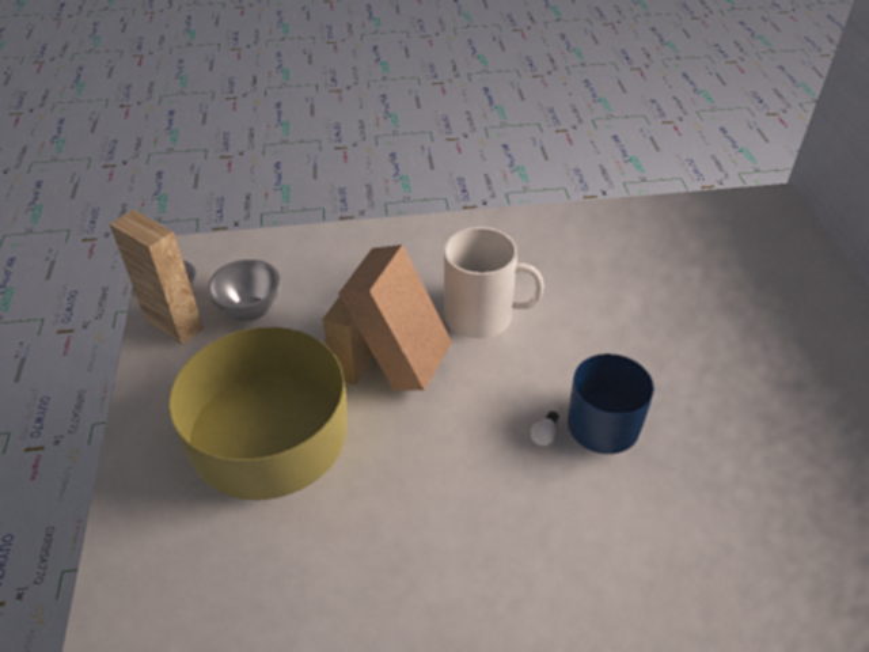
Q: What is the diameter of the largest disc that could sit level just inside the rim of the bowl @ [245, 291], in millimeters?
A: 83
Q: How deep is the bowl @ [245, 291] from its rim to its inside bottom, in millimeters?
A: 45
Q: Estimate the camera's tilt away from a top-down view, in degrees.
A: 44
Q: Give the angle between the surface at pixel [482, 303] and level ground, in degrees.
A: 90
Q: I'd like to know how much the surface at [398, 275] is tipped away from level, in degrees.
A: 66
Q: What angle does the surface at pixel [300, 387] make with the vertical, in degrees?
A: 90
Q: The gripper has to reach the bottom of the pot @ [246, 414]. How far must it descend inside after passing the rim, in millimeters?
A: 76
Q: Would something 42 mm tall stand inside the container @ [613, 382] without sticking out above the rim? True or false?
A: True.
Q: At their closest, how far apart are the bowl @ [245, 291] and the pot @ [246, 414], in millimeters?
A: 69
